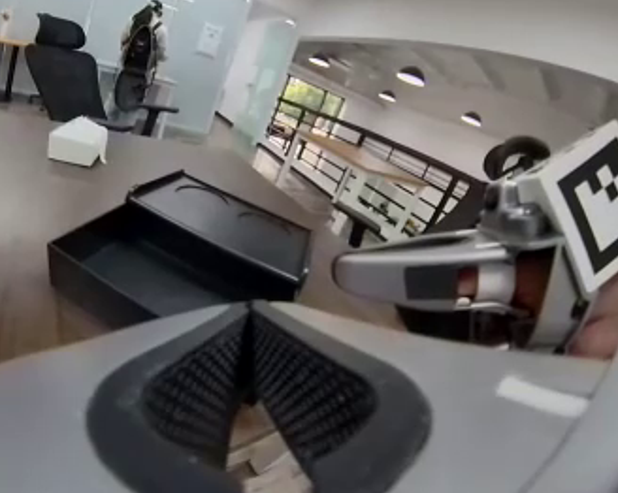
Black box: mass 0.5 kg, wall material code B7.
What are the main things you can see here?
There is a black box, a small white box, an office chair, a second gripper with a black and white marker, a railing and some hanging lamps.
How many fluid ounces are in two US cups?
Two US cups hold 16 US fluid ounces.
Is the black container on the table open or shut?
It is open.
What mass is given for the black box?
0.5 kg
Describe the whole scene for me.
This is a bright office seen from just behind a gripper's jaws, with a brown table in front. A black container and a small white one sit on the table, and another gripper reaches in from the right. Behind them are a dark office chair, glass partitions, a railing and hanging lamps.
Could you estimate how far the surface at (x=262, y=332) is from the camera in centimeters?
10.6
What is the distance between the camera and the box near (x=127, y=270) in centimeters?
29.3
